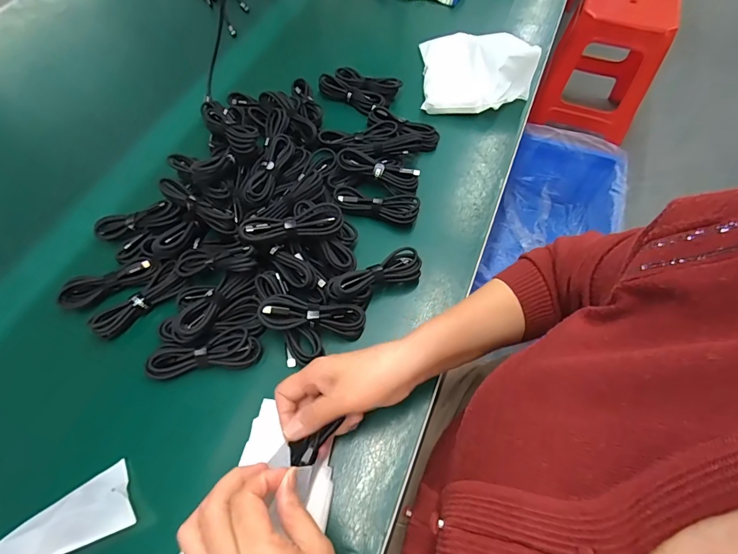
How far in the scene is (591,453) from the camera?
0.204 meters

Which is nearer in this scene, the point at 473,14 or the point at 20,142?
the point at 20,142

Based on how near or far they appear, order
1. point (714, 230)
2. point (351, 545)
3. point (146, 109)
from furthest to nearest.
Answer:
point (146, 109), point (351, 545), point (714, 230)

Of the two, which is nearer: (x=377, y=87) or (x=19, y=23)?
(x=377, y=87)

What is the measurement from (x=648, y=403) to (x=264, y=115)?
1.896ft

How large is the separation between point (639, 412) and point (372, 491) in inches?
9.80

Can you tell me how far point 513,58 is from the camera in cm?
58.1

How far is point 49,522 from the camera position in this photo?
1.074 ft

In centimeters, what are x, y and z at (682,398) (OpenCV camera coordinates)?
(14.5, 5.6, 18.3)

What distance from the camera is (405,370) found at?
0.325 metres

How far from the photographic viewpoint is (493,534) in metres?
0.219

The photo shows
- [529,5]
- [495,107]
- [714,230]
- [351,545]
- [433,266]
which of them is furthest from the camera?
[529,5]

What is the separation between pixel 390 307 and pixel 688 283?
0.942 ft

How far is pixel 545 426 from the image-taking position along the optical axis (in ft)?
0.754

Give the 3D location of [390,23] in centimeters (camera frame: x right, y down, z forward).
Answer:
(4.6, -53.0, 82.4)

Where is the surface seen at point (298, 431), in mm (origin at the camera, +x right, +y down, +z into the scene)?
(-57, 125, 321)

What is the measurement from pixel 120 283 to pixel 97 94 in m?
0.445

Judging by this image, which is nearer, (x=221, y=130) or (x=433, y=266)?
(x=433, y=266)

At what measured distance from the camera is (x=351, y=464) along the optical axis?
373mm

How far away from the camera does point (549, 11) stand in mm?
784

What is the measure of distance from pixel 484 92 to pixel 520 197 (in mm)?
1007

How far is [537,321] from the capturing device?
38.7 centimetres

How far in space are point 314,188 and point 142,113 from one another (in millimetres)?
408
